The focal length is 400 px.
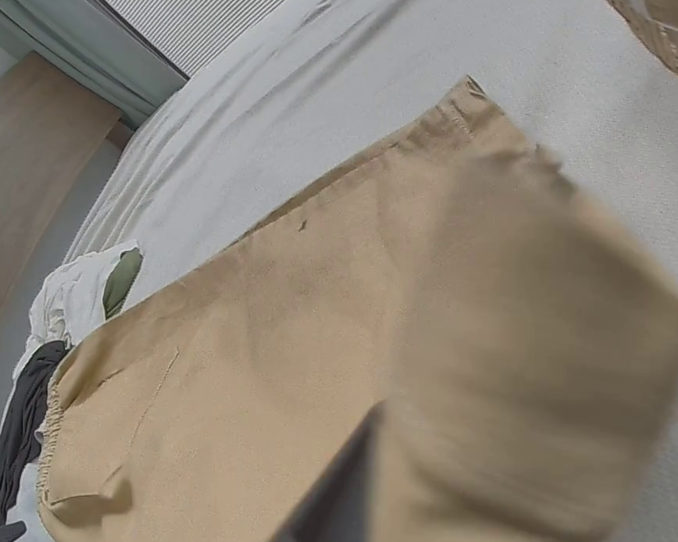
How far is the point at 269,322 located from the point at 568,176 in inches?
6.45

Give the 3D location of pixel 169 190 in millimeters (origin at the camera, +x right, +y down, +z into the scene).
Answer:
(-250, -108, 575)

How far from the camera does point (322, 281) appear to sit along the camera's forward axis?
20.7 cm

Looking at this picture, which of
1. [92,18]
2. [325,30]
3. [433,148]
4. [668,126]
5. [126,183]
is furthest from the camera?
[92,18]

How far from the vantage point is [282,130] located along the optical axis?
1.251 feet

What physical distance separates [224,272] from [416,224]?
0.159 meters

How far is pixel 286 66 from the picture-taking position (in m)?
0.487

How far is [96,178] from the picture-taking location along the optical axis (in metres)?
1.228

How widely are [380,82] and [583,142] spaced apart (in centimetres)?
19.6

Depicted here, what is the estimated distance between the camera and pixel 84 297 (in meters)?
0.525

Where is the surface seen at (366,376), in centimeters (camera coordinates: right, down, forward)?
(1.0, 4.1, 15.6)

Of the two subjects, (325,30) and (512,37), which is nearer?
(512,37)

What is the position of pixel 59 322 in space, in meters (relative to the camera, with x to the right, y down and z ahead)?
(-0.407, 0.088, 0.552)

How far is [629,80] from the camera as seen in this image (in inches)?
5.41

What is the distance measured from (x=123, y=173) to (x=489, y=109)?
42.14 inches

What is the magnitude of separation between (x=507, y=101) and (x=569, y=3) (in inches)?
3.62

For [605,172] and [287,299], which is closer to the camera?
[605,172]

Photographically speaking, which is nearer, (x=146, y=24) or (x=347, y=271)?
(x=347, y=271)

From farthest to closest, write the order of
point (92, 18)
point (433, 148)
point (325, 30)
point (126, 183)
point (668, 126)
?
point (92, 18) > point (126, 183) > point (325, 30) > point (433, 148) > point (668, 126)

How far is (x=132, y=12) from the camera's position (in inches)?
43.37

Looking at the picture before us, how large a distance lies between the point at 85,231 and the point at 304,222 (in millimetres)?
946

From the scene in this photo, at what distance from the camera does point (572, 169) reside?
143 mm

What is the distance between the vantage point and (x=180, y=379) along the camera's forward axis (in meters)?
0.261
